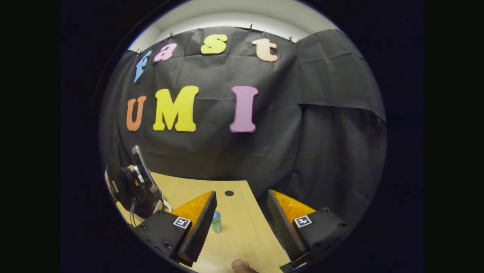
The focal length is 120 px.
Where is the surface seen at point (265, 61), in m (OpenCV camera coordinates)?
(0.179, -0.698, 0.676)

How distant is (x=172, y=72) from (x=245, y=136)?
0.733 meters

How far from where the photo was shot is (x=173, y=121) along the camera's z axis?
2.279 ft

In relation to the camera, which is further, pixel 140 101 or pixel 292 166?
pixel 292 166

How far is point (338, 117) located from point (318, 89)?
0.854ft

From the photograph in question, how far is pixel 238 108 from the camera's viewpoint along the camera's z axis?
73.1 cm

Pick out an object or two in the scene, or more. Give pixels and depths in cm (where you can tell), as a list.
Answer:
- table [242,234]: 39.3 cm
- blue tube [216,222]

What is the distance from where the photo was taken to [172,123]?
2.286ft

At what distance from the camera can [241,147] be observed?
81.2 centimetres

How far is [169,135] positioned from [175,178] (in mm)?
344

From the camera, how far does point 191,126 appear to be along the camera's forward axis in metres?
0.722

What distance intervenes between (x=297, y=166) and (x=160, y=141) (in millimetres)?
1043

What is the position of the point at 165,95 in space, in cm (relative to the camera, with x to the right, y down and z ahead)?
(-49.0, -38.9, 63.8)

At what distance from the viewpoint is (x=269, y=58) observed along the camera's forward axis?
0.685 metres

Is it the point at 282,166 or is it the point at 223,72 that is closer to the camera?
the point at 223,72

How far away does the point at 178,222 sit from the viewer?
0.066 m

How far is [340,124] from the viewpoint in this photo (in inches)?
21.83
